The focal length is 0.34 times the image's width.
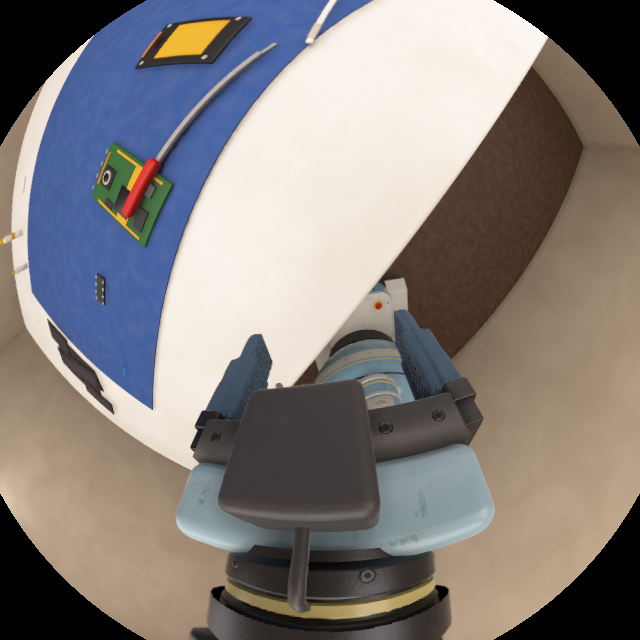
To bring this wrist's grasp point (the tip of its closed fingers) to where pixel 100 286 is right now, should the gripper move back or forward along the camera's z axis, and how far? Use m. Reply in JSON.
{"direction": "forward", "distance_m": 0.219}

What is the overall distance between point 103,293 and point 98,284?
0.031m

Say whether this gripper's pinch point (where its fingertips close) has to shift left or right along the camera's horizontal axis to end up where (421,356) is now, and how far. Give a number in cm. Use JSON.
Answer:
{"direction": "right", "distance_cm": 4.3}

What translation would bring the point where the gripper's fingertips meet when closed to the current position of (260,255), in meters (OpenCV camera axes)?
(-0.112, -0.128, 0.211)

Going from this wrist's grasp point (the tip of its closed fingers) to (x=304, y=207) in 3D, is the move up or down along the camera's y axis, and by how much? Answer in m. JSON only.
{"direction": "up", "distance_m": 0.199}

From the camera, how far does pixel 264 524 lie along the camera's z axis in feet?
0.102

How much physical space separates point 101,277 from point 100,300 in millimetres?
79

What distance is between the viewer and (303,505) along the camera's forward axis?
0.091 ft

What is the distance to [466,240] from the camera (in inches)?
39.77

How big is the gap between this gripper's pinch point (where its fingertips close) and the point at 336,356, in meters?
0.712

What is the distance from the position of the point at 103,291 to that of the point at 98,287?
0.026 m

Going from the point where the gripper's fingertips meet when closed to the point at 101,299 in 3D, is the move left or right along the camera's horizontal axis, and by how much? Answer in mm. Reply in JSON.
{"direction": "left", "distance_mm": 619}

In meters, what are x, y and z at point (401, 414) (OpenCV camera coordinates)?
(0.027, 0.031, 0.063)

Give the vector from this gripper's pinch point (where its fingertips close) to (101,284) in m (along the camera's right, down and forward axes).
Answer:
(-0.593, -0.109, 0.216)

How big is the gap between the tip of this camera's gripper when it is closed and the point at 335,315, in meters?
0.266

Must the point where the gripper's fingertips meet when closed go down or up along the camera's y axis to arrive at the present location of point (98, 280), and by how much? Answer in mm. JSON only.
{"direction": "up", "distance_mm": 120}

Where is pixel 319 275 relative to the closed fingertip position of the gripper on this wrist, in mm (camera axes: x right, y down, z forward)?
(-8, -93, 227)

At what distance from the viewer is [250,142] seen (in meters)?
0.270

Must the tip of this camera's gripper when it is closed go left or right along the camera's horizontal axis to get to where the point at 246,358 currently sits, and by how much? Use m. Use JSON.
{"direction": "left", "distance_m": 0.053}

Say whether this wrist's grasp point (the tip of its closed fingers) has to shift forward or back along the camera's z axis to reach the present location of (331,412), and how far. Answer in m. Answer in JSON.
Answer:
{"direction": "back", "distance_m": 0.112}
